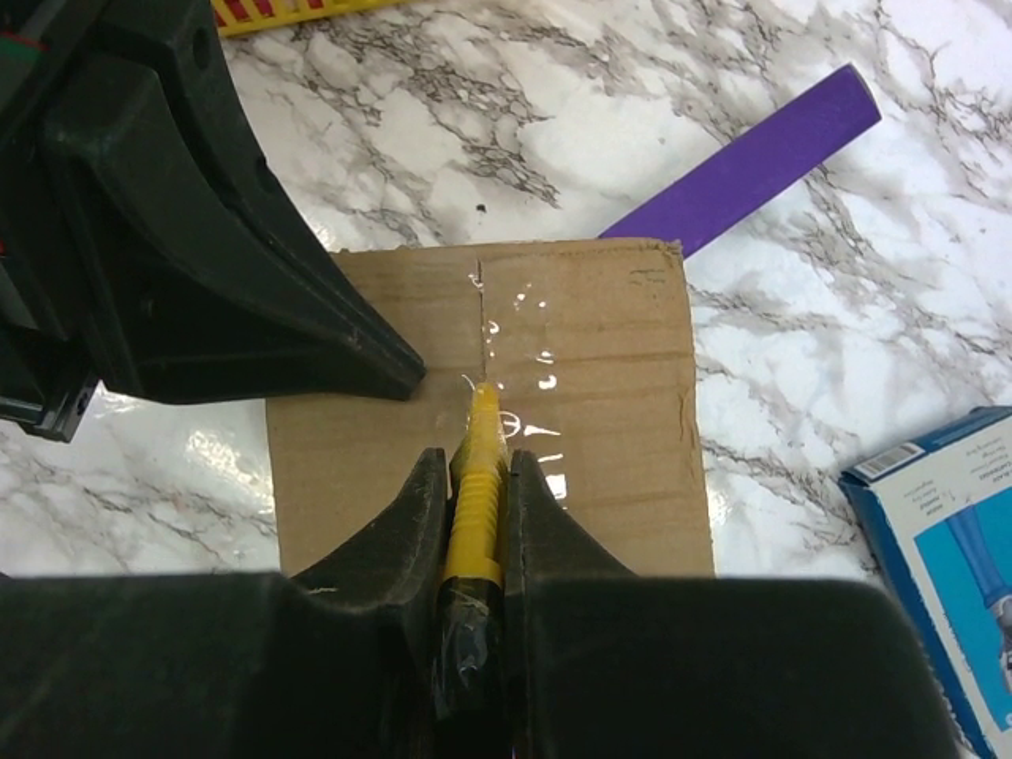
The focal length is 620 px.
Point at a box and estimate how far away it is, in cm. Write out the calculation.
Location: (577, 328)
Endpoints: (268, 424), (692, 406)
Apparent size = sqrt((692 - 268)^2 + (424 - 406)^2) = 424 px
Actual size ≈ 14.3 cm
Distance from the camera = focal length * actual size / apparent size = 620 * 14.3 / 424 = 20.9 cm
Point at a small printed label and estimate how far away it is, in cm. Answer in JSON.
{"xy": [902, 454], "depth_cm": 38.4}
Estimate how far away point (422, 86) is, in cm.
38.8
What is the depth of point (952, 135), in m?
0.415
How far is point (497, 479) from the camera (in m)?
0.127
